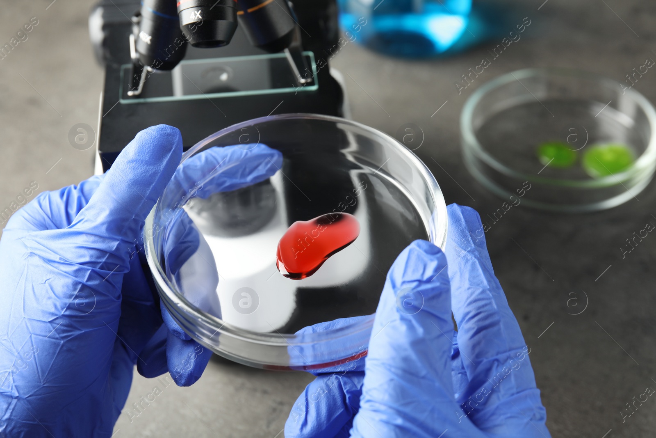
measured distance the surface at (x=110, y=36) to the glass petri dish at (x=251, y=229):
4.1 inches
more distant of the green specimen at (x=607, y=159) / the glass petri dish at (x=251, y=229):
the green specimen
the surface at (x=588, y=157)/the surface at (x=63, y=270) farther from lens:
the surface at (x=588, y=157)
